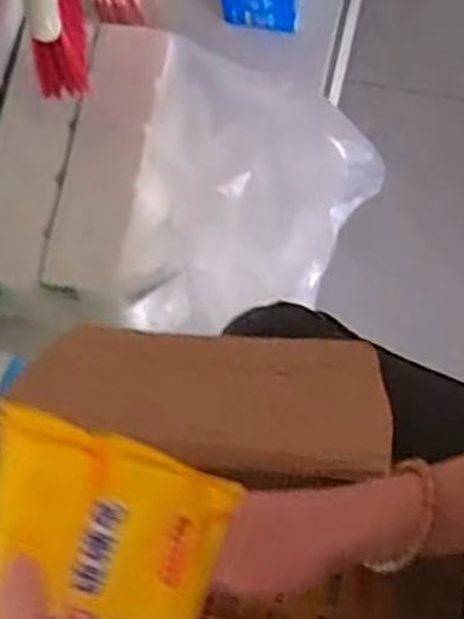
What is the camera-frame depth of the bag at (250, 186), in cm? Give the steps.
Edges: (199, 46), (135, 329)
Actual size across the view ≈ 33.7 cm
Size in pixels = √((199 - 135)² + (329 - 46)²) = 290 px
Focal length ≈ 860 px
Depth = focal length × actual size / size in pixels = 860 × 33.7 / 290 = 99.9 cm
